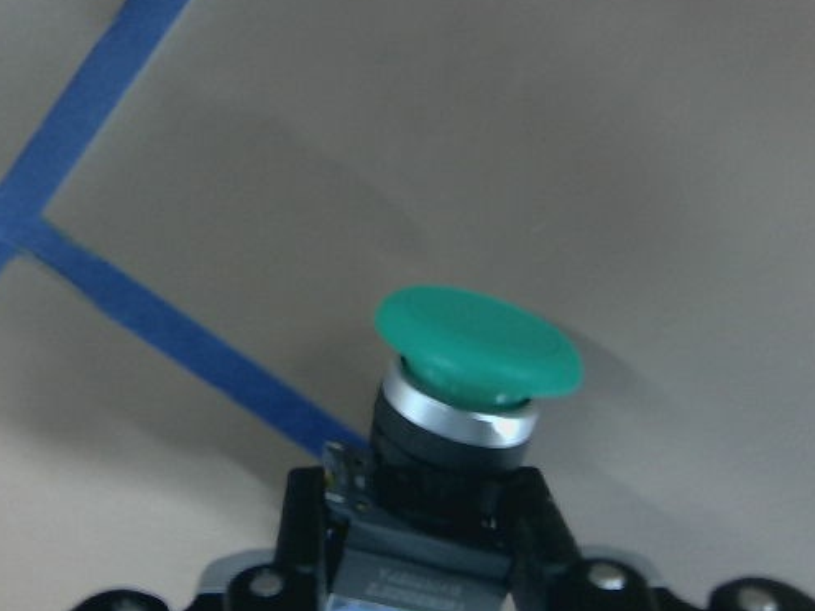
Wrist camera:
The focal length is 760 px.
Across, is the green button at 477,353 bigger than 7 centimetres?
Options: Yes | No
No
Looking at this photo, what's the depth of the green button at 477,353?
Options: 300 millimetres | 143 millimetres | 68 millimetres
143 millimetres
